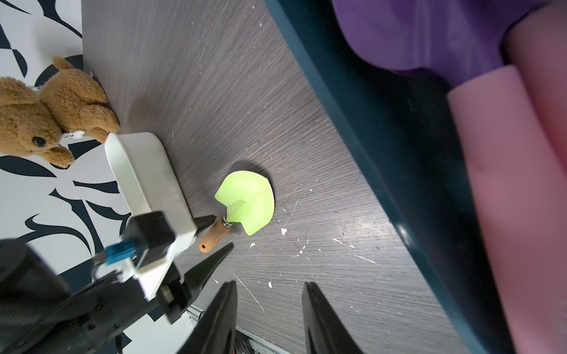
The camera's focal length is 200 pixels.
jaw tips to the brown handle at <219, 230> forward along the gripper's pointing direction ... 16.4 cm
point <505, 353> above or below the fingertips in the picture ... Below
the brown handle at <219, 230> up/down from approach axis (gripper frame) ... Down by 10.4 cm
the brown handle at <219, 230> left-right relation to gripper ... Left
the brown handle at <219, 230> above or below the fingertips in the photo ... Above
